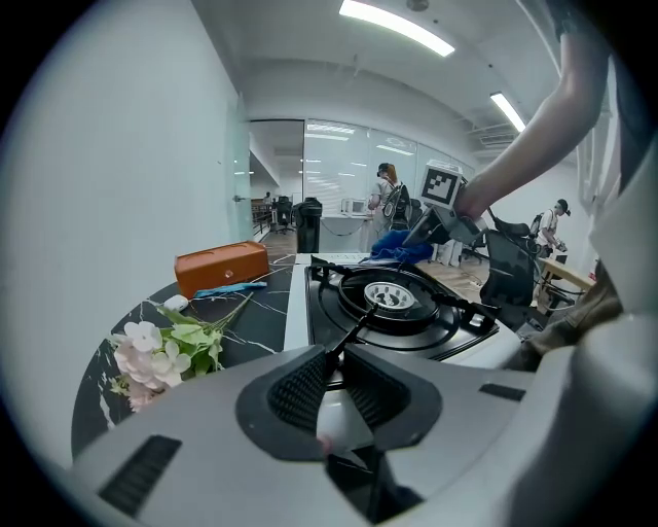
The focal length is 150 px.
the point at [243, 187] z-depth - 2.01 m.
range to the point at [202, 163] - 0.98 m.
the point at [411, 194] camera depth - 2.77 m.
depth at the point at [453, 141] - 2.34 m.
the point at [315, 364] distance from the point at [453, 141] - 4.51 m.
